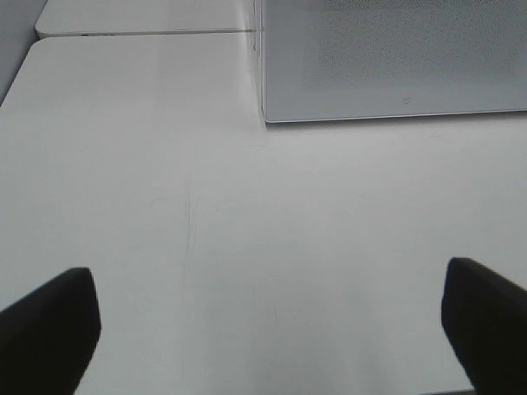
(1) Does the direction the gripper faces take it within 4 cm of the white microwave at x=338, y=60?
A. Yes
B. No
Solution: B
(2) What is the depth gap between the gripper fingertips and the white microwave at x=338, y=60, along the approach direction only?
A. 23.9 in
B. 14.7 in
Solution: B
